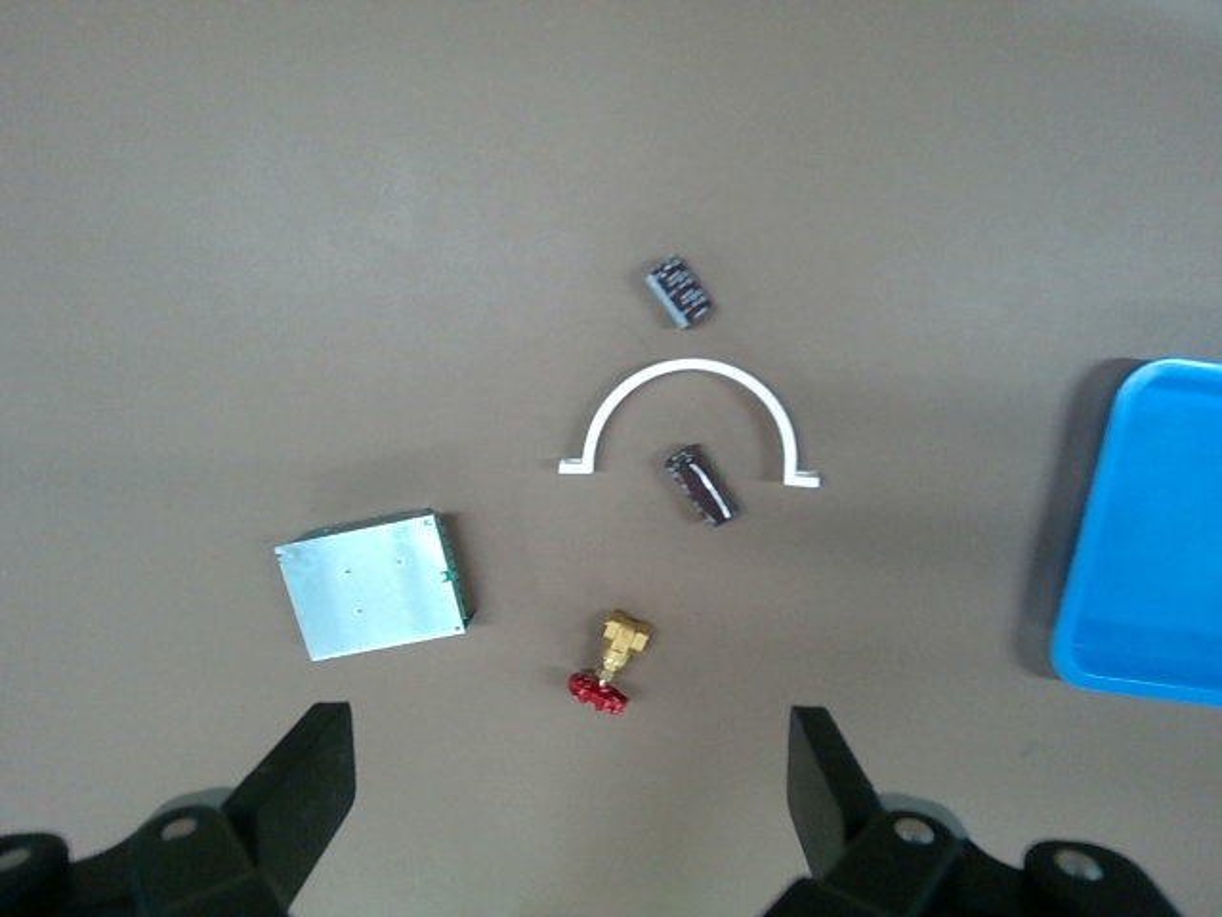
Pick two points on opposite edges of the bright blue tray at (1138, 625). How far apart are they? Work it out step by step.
Actual span ≈ 25.5 cm
Opposite edges: (1137, 371), (1137, 694)
Span in the image = 694 − 371 = 323 px
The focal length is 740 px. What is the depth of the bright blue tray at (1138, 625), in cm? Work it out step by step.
Distance from the camera = focal length × actual span ÷ span in the image = 740 × 25.5 ÷ 323 = 58.4 cm
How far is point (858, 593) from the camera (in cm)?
60.3
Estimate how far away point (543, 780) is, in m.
0.65
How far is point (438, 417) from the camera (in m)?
0.58
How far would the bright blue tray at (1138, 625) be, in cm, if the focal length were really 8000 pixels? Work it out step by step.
Distance from the camera = focal length × actual span ÷ span in the image = 8000 × 25.5 ÷ 323 = 631.6 cm
